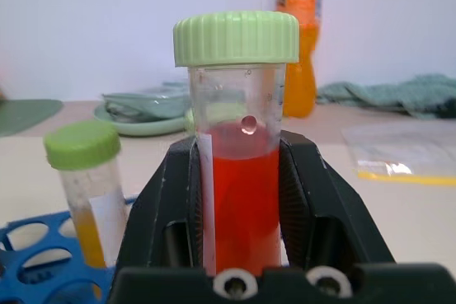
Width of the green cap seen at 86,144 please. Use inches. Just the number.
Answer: 1.3
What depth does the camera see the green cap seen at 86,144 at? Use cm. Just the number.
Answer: 14.4
